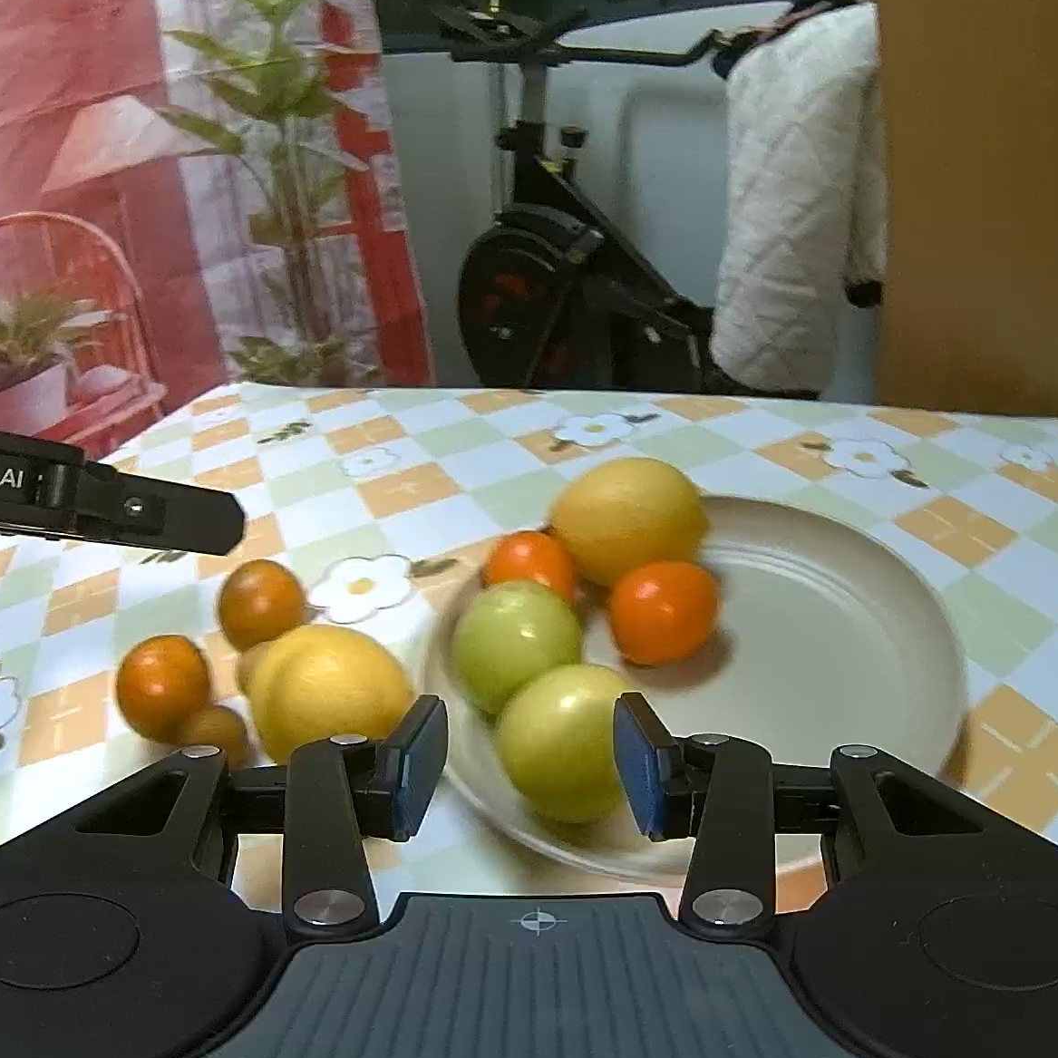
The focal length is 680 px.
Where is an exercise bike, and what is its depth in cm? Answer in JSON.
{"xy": [558, 303], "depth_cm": 123.1}
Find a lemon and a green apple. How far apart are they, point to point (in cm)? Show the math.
Lemon: at (629, 511), depth ≈ 25.9 cm
Green apple: at (553, 732), depth ≈ 17.8 cm
Offset in the image plane ≈ 7.1 cm
Depth offset = 25.9 - 17.8 = 8.1 cm
Distance = sqrt(offset in the image plane^2 + depth offset^2) = sqrt(7.1^2 + 8.1^2) = 10.8 cm
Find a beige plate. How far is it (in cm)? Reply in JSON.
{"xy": [835, 646], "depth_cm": 24.0}
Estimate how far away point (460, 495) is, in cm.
39.3
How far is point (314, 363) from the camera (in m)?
1.091
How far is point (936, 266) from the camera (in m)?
0.482
